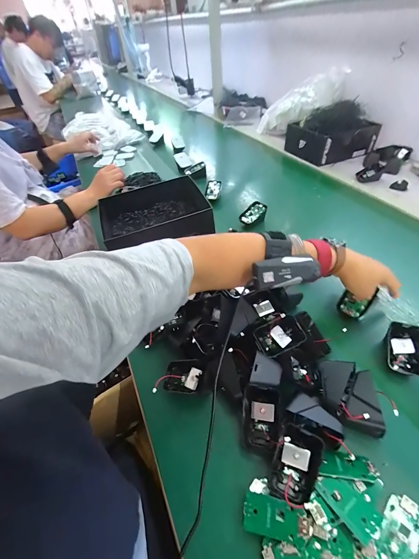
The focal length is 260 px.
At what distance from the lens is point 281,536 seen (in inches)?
9.74

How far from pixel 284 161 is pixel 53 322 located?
1032mm

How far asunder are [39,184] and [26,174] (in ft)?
0.217

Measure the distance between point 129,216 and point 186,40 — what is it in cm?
152.3

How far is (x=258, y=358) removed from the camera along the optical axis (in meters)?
0.318

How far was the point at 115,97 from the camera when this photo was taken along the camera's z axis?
1.839 metres

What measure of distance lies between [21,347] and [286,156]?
1029 millimetres

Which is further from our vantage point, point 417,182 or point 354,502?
point 417,182

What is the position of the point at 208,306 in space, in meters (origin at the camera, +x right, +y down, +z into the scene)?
(-0.001, 0.042, 0.410)

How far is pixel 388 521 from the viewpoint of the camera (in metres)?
0.254

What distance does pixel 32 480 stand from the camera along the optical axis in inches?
5.37

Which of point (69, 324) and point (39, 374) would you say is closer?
point (39, 374)

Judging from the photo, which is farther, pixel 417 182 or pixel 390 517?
pixel 417 182

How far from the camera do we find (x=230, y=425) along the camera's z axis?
330 millimetres

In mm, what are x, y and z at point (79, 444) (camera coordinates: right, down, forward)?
(-89, 113, 177)

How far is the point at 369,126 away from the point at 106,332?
101.4 cm

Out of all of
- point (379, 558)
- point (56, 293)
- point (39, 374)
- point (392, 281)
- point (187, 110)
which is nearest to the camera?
point (39, 374)

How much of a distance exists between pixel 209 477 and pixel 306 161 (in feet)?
3.069

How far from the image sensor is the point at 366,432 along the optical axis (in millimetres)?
301

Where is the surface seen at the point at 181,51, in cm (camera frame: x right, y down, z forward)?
(-17.3, -138.6, 156.7)

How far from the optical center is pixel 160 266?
252 mm

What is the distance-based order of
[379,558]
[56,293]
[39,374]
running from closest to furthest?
[39,374] < [56,293] < [379,558]

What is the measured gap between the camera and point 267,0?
119.6 centimetres
